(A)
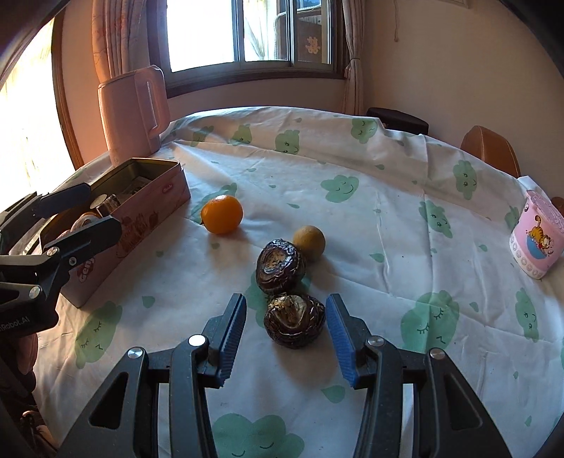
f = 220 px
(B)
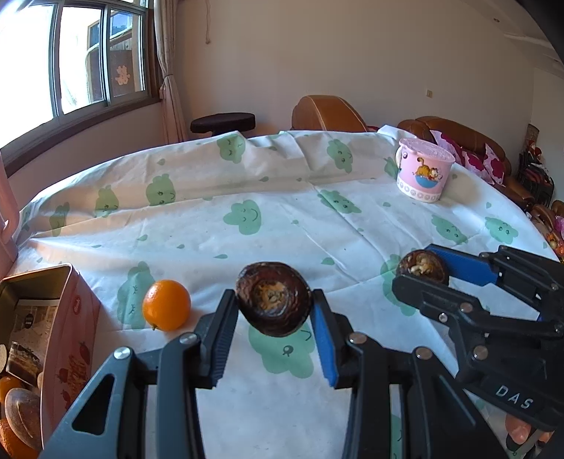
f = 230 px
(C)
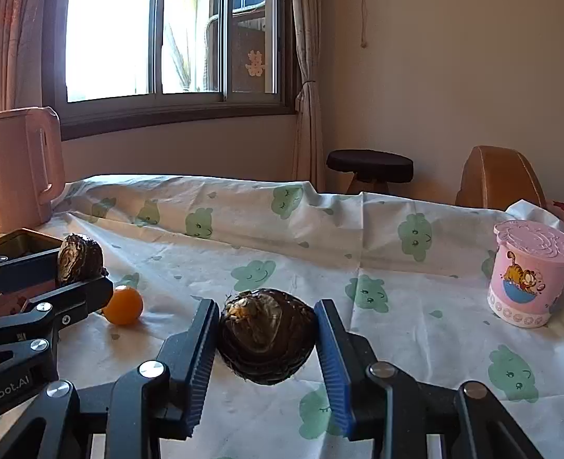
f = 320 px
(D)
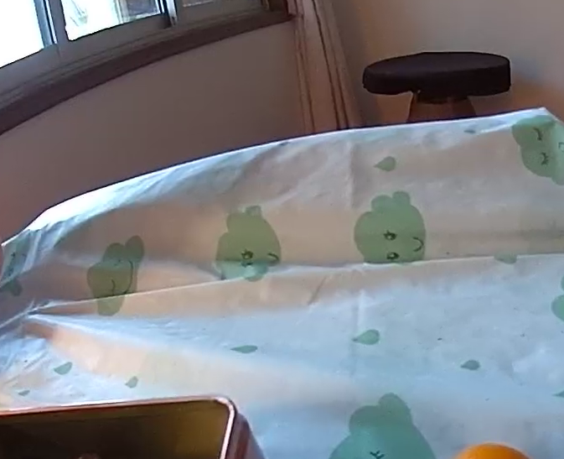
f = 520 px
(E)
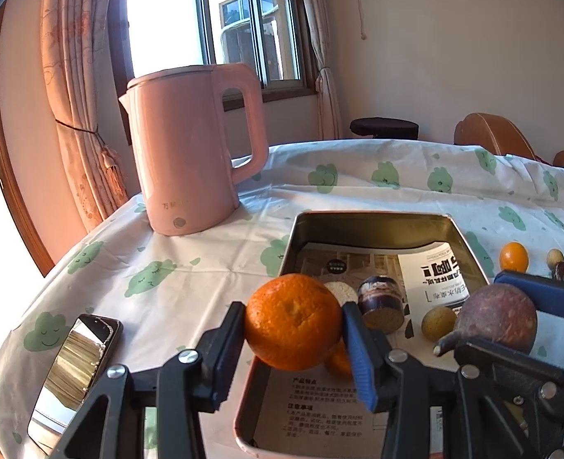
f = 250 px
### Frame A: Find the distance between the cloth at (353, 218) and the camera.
About 8.2 inches.

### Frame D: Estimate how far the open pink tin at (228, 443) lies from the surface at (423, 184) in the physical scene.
About 8.7 inches.

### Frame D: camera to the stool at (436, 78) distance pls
About 72.2 inches.

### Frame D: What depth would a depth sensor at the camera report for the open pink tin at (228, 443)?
About 6.0 inches.

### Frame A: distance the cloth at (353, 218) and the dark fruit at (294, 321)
About 5.1 inches.

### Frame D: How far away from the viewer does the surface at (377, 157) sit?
About 13.3 inches.

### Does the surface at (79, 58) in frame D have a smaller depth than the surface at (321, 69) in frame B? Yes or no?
Yes.

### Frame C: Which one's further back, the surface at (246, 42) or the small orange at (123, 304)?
The surface at (246, 42).

